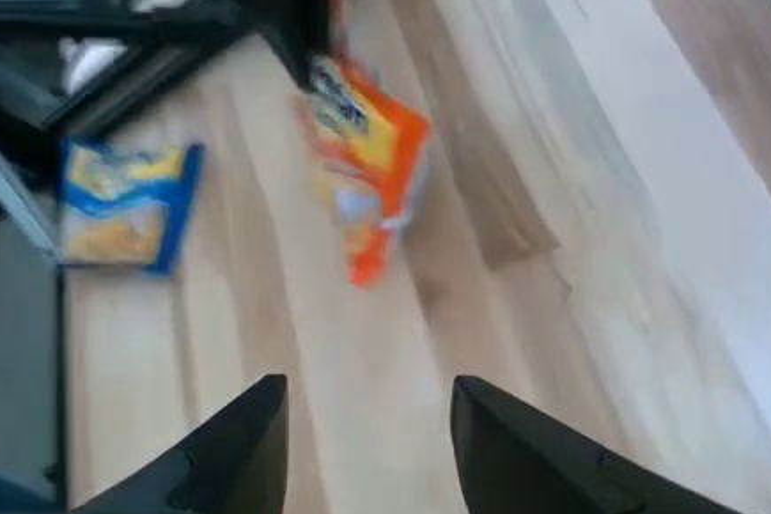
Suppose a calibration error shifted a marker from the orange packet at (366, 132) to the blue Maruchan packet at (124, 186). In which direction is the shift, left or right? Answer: Left.
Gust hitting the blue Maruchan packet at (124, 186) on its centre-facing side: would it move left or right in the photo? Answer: Left.
